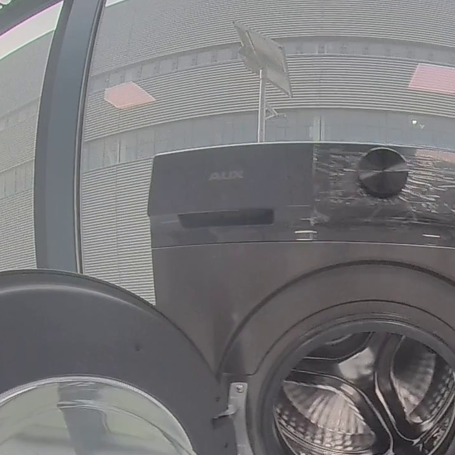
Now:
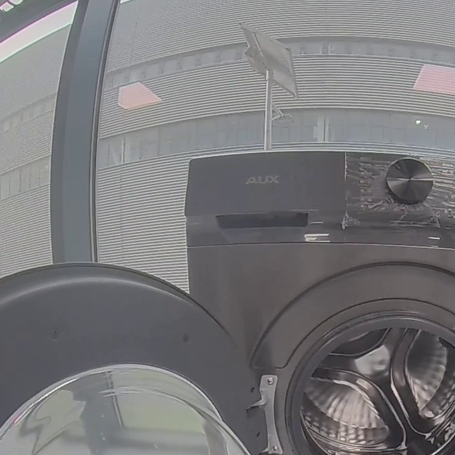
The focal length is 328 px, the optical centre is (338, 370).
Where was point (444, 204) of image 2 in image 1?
[422, 197]
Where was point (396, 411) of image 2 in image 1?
[382, 416]
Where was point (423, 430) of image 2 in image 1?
[411, 436]
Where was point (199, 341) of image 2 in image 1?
[156, 349]
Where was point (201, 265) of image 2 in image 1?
[167, 267]
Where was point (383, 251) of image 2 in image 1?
[357, 250]
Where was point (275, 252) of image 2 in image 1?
[243, 252]
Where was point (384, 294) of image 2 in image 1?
[360, 295]
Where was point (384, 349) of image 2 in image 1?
[369, 352]
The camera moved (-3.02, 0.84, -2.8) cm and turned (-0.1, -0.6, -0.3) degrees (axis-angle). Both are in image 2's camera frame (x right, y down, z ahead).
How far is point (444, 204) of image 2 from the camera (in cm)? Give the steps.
Match in image 1: (422, 197)
Lens distortion: too large to triangulate
Depth ≈ 38.1 cm
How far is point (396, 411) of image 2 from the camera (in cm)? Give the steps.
Match in image 1: (382, 416)
Lens distortion: small
Corrected for the turn = (382, 416) rotated by (0.1, 0.6, 0.3) degrees = (385, 416)
Parallax in x = 385 − 396 = -11 px
Pixels from centre = 385 − 338 = 47 px
Depth = (focal length × move right − pixels from centre × move ahead) ÷ parallax = (328 × (-3.02) − 47 × (-2.8)) ÷ (-11) = (-990.56 − (-131.6)) ÷ (-11) = -858.96 ÷ (-11) = 78.1 cm
